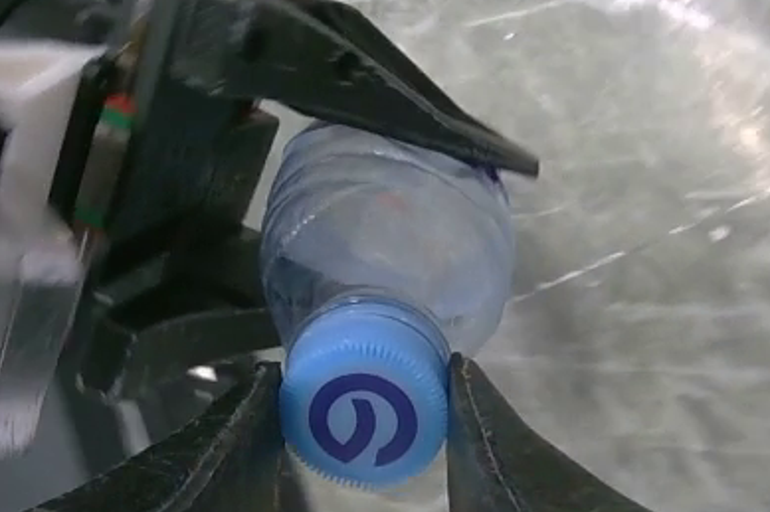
Looking from the bottom of the picture upward, is the bottle @ [386, 238] seen earlier than the blue cap @ [367, 418]? Answer in JSON.
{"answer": "no"}

Using the usual image convention with the origin at the top-left corner, which has a greater row index: the bottle @ [386, 238] or the blue cap @ [367, 418]? Answer in JSON.
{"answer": "the blue cap"}

